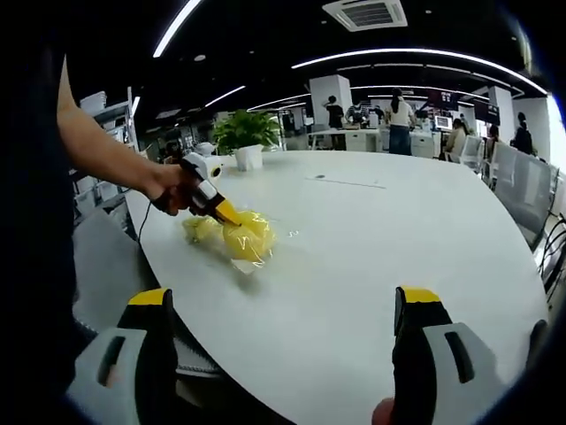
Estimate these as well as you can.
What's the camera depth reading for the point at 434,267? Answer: 8 inches
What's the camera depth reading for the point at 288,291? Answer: 9 inches
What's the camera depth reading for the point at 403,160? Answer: 33 inches
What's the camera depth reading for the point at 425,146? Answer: 87 inches
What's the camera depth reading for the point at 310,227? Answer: 15 inches
